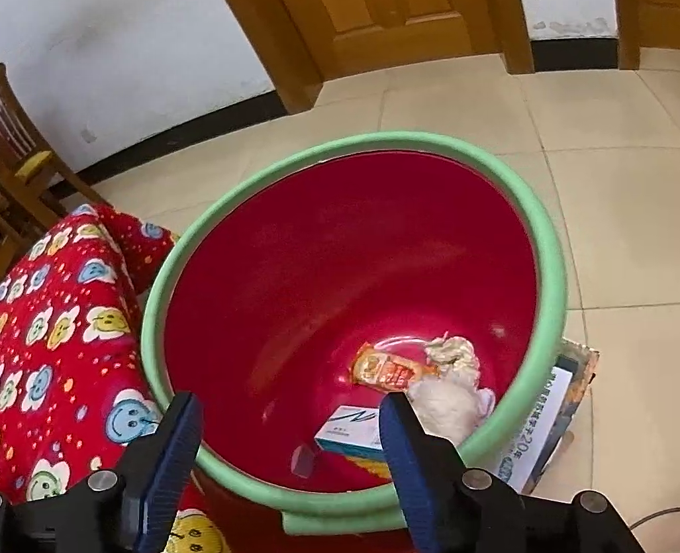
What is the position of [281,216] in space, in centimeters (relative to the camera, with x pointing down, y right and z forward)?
(-4.6, -4.4, 30.8)

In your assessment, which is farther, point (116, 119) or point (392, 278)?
point (116, 119)

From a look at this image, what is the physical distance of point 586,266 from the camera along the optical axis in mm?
736

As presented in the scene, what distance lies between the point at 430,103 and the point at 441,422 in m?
1.222

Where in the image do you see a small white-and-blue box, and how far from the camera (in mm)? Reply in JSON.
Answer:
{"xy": [345, 428], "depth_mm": 375}

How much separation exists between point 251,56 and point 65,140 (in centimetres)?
126.7

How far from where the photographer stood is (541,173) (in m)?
0.934

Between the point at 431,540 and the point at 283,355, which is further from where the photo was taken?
the point at 283,355

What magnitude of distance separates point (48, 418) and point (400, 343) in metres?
0.338

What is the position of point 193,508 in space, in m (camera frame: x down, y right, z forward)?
(0.095, -0.058, 0.140)

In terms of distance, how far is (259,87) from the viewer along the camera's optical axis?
1.518 metres

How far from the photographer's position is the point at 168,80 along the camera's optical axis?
151.7cm

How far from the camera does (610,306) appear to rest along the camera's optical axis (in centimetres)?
66.5

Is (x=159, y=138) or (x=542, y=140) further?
(x=159, y=138)

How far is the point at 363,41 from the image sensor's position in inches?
58.29

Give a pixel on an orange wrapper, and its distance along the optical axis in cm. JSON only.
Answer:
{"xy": [389, 369], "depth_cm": 41.7}

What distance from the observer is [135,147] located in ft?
5.996

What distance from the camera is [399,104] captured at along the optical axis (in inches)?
53.25

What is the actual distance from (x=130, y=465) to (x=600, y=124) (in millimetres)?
1303

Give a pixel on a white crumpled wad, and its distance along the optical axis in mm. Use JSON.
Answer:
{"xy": [445, 395], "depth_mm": 369}
